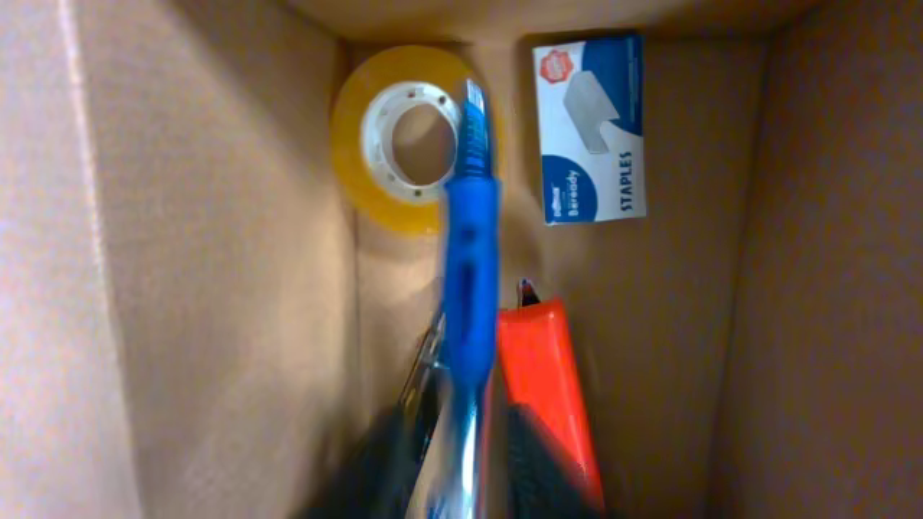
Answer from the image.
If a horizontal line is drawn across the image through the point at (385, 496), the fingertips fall above it.
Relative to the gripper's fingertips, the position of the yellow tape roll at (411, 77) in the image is higher.
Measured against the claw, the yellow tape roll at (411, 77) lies left.
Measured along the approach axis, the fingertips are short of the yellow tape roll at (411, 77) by 0.081 meters.
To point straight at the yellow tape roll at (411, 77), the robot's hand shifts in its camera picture up.
